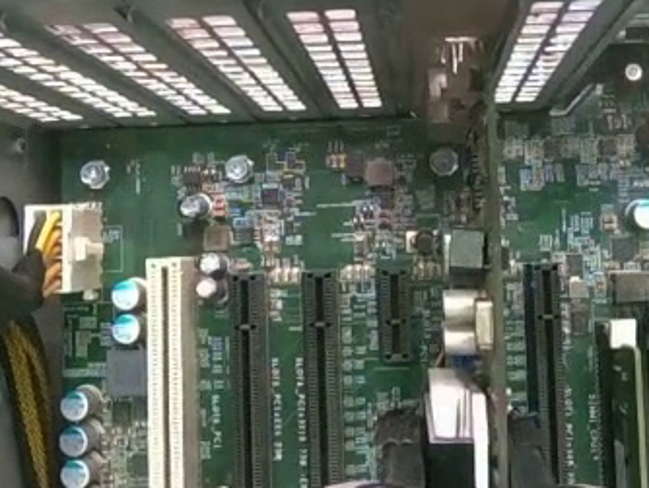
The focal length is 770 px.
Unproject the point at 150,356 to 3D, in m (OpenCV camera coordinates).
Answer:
(-0.046, 0.030, 0.213)

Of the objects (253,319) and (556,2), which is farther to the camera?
(253,319)

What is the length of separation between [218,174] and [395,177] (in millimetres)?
51

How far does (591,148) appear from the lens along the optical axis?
0.688 feet

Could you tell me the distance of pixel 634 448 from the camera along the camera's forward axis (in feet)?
0.63

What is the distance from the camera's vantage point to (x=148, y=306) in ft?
0.70

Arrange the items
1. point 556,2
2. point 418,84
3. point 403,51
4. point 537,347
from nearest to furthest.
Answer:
point 556,2
point 403,51
point 418,84
point 537,347

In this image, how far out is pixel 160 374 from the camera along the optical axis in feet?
0.70

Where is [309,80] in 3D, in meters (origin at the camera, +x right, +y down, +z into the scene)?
(-0.003, -0.037, 0.174)

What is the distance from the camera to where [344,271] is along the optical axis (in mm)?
218

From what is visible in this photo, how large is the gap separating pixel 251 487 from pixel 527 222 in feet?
0.35

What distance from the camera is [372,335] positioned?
0.22 meters

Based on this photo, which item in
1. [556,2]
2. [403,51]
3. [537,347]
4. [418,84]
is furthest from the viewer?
[537,347]

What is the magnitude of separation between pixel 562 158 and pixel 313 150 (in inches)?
2.80

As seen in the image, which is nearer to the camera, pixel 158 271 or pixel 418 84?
pixel 418 84

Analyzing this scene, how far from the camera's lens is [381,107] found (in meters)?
0.20

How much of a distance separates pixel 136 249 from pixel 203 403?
47 millimetres

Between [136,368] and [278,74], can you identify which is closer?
[278,74]

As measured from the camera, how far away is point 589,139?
0.21m

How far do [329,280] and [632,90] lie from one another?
101mm

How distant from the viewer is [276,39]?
0.14 m

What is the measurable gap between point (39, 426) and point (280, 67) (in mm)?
122

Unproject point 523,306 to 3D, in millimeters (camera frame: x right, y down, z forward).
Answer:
(55, 17, 209)
